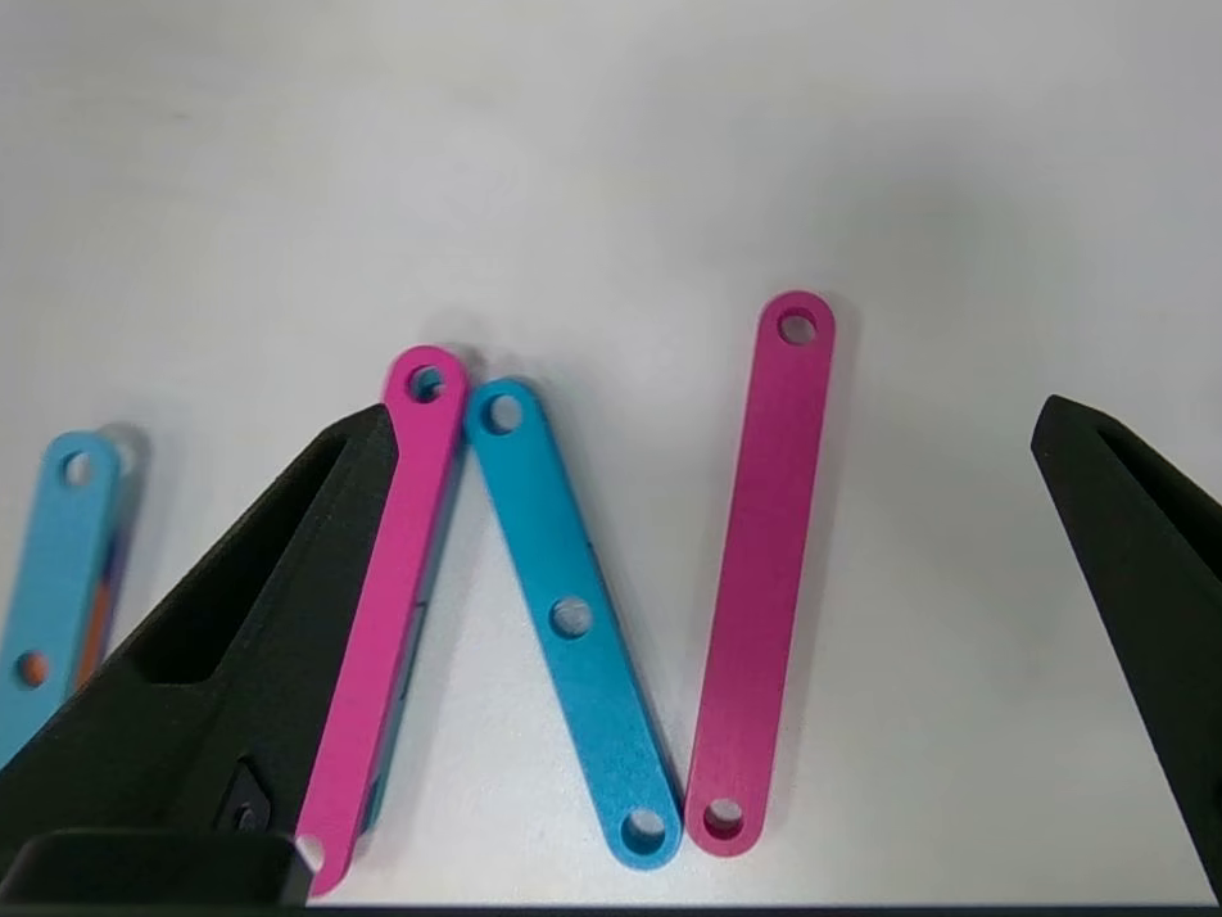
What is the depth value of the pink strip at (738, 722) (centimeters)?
18.6 centimeters
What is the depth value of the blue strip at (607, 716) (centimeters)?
19.0 centimeters
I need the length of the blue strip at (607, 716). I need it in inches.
4.6 inches
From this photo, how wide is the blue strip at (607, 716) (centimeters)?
1.8 centimeters
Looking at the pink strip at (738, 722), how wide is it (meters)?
0.018 meters
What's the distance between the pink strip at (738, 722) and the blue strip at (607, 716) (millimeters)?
30 millimeters
